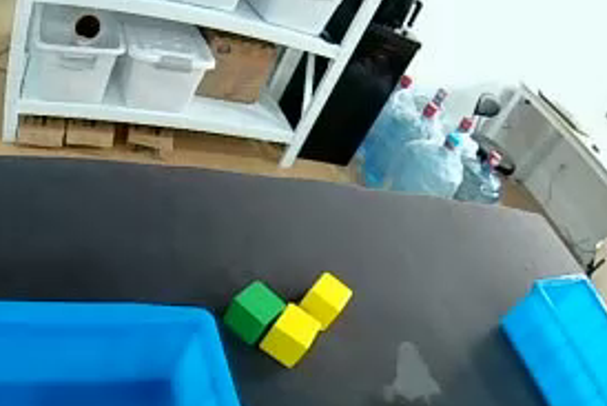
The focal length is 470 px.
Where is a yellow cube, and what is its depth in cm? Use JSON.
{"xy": [293, 331], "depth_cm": 33.5}
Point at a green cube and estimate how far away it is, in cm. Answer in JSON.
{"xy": [253, 309], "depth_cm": 33.6}
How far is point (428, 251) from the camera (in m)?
0.543
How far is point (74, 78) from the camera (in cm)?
134.6
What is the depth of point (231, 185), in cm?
47.1
